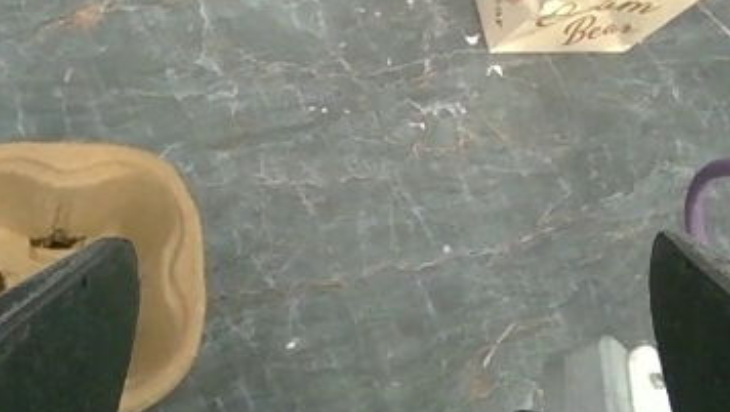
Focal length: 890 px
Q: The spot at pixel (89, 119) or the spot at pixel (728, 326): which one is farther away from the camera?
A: the spot at pixel (89, 119)
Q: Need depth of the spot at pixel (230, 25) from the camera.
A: 49.2 cm
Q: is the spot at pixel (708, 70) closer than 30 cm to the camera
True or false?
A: false
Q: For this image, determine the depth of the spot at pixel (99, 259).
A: 13.3 cm
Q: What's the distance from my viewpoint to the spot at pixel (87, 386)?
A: 12.7 cm
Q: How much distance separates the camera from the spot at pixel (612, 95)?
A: 58.6 cm
